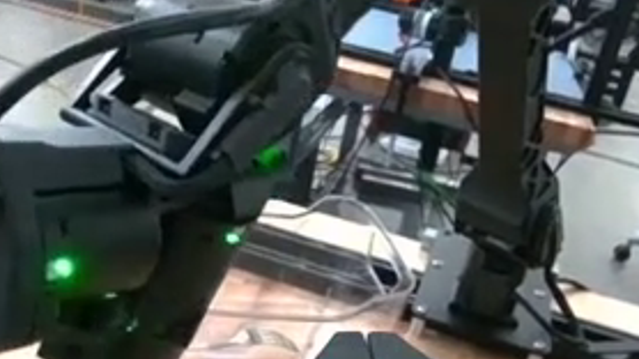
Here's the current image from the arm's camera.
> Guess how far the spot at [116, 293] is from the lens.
Approx. 11.2 inches.
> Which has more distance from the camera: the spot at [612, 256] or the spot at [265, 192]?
The spot at [612, 256].
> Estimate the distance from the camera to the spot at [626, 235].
Approx. 129.7 inches.
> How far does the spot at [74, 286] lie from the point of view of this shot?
Approx. 10.2 inches.
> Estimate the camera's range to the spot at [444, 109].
Approx. 67.7 inches.
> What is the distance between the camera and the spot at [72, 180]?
Approx. 10.0 inches.
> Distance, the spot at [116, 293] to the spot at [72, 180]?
Approx. 2.1 inches.
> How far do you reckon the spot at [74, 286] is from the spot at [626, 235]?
Approx. 132.4 inches.
